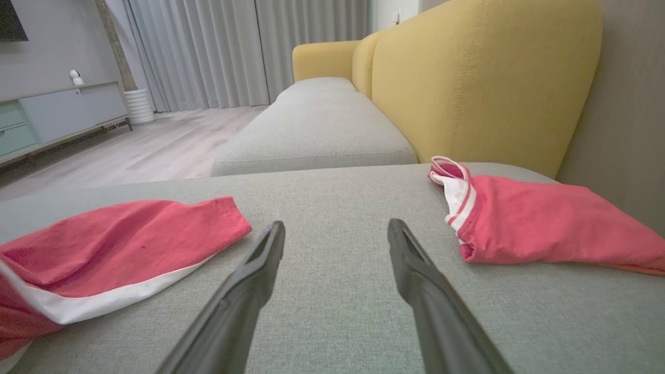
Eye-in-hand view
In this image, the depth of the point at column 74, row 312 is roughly 19 centimeters.
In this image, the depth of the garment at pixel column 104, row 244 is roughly 22 centimeters.
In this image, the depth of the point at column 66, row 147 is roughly 226 centimeters.
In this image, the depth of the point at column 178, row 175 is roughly 147 centimeters.
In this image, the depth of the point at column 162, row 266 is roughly 22 centimeters.
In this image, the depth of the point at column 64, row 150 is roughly 217 centimeters.
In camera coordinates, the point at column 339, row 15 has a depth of 315 centimeters.
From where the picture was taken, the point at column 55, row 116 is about 185 centimeters away.
